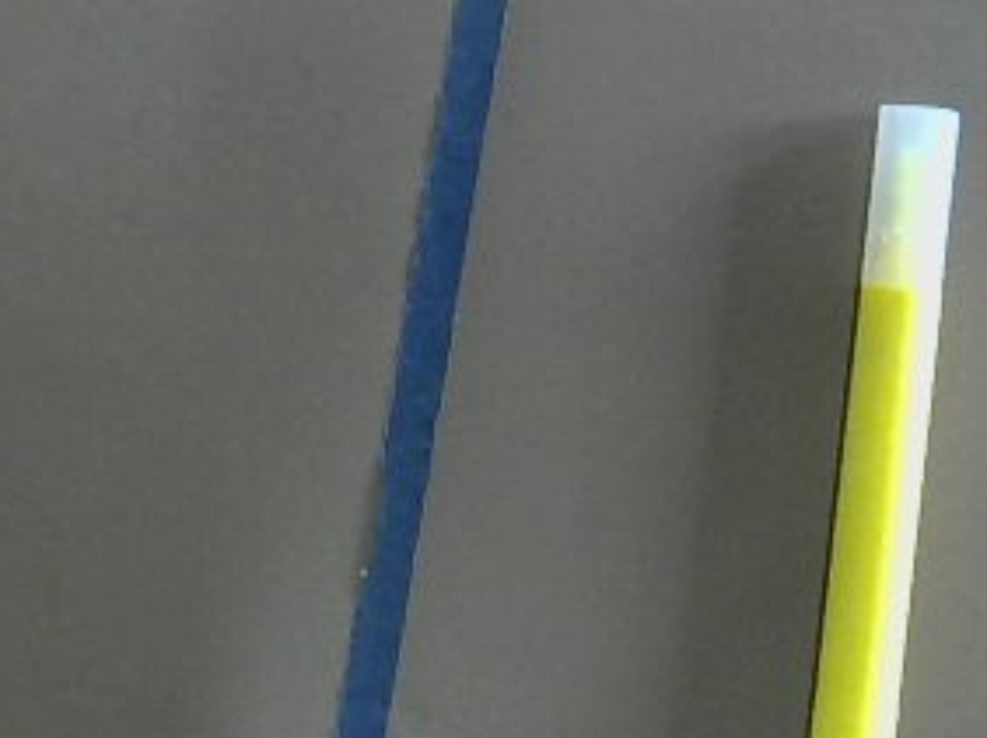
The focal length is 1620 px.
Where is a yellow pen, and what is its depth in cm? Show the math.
Pixel: (883, 452)
Edges: (841, 444), (925, 453)
Size in pixels = sqrt((925 - 841)^2 + (453 - 444)^2) = 84 px
Real size ≈ 1.6 cm
Depth = focal length * real size / size in pixels = 1620 * 1.6 / 84 = 30.9 cm
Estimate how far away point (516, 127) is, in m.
0.324
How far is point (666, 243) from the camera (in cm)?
32.5
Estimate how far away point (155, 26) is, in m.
0.322
